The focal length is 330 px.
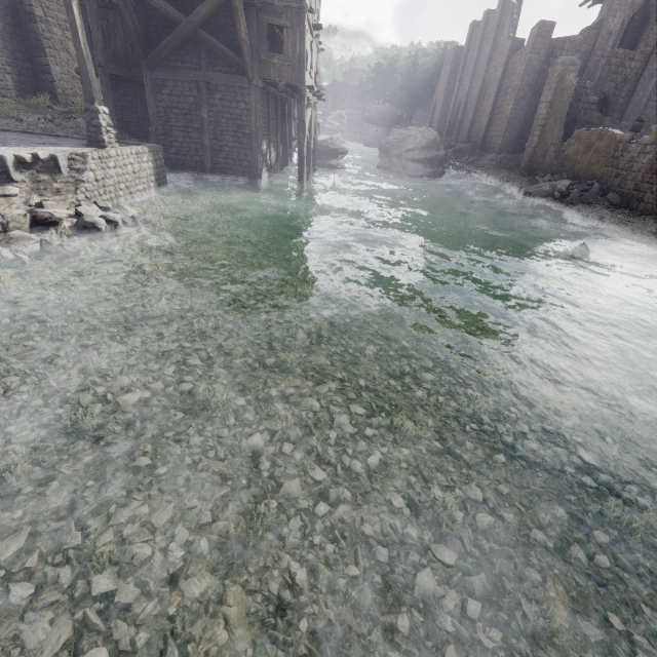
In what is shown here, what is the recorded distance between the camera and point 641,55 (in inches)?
1023

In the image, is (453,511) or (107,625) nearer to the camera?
(107,625)

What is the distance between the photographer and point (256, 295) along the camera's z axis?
751 cm

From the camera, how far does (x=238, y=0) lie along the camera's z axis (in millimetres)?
12531

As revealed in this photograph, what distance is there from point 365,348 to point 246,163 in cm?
1479

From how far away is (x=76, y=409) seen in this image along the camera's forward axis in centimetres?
423

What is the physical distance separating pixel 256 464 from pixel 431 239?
1178cm

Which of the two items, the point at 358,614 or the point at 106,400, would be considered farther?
the point at 106,400

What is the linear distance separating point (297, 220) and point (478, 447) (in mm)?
10670

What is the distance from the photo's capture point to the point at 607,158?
18688mm

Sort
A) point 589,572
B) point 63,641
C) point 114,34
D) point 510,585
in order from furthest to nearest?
point 114,34 → point 589,572 → point 510,585 → point 63,641

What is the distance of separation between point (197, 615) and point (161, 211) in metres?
11.8

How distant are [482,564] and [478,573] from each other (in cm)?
18

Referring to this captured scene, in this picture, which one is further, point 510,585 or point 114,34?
point 114,34

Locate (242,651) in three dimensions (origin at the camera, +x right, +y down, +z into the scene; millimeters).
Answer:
(-670, 2524, 2568)

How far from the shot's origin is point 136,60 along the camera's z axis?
17125mm

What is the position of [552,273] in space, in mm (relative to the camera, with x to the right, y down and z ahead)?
(7612, -1864, 11148)

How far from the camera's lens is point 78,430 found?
3.96m

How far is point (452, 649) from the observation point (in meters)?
2.73

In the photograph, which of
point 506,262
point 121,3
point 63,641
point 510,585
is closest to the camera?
point 63,641

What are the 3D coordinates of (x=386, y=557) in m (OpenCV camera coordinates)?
(0.57, 2.25, 3.22)

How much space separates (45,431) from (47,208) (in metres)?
6.98

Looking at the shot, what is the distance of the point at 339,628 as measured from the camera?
275cm
